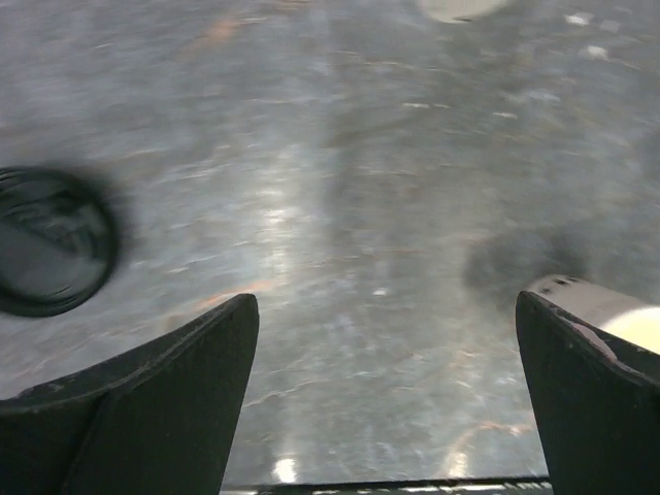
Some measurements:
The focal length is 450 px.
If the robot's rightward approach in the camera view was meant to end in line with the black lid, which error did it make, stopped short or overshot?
overshot
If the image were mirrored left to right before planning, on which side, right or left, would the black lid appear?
right
